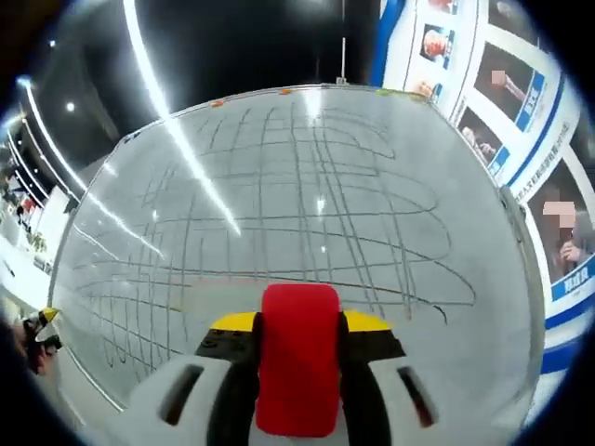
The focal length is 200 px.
Q: is the camera less than 60 millimetres away from pixel (x=357, y=282)
Return a boolean.
A: false
Q: The red eraser @ (x=299, y=358) to pixel (x=363, y=153), how far? Measure in millimetres. Roughly is fine. Write numbers in words.
A: two hundred fourteen millimetres
Q: The red eraser @ (x=299, y=358) and pixel (x=191, y=203): which one is nearer to the camera?
A: the red eraser @ (x=299, y=358)
Q: If I'm looking through this camera, how far away is pixel (x=363, y=153)? Measure in millimetres. Roughly is fine. Write numbers in words.
A: two hundred twelve millimetres
Q: Who is nearer to the camera, pixel (x=349, y=126) or pixel (x=268, y=71)?
A: pixel (x=349, y=126)
Q: Depth reading at pixel (x=284, y=366)? Measure in millimetres. Roughly is fine. Write numbers in words.
A: eighty-six millimetres
Q: What's the depth to pixel (x=197, y=265)? Measure in millimetres. Roughly is fine. Write numbers in words.
A: one hundred fifty-eight millimetres
